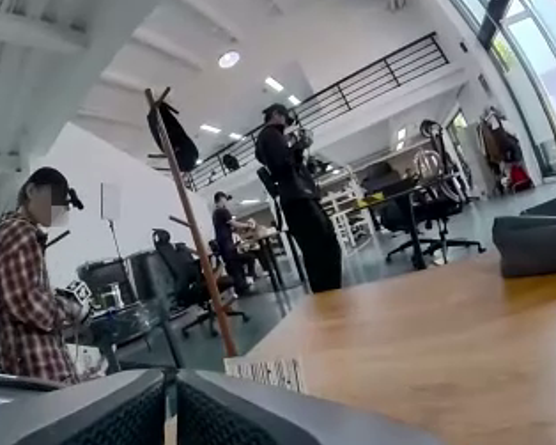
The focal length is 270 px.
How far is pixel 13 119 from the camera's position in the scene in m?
1.597

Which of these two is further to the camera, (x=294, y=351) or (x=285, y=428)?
(x=294, y=351)

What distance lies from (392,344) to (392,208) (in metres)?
2.570

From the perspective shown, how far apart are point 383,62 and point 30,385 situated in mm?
6704

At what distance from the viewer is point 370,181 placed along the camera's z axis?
320.3 centimetres

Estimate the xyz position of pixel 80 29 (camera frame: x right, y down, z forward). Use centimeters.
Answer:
(-127.5, -146.4, 132.8)

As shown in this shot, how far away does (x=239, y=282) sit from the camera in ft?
12.330

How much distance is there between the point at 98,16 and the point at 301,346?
2199mm

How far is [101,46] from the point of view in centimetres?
141.3

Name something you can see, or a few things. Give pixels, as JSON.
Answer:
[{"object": "plaid shirt", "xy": [29, 288]}]

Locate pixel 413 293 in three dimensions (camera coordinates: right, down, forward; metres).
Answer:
(0.378, 0.185, 0.747)

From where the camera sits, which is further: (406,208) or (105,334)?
(406,208)

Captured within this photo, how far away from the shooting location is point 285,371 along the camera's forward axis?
27.2 cm

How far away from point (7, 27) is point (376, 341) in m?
2.194

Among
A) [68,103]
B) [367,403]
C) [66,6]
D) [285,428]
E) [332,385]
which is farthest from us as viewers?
[68,103]

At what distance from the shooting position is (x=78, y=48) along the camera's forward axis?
1.314 metres

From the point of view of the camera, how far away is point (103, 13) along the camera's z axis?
127.4 centimetres

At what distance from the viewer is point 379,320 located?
648 millimetres
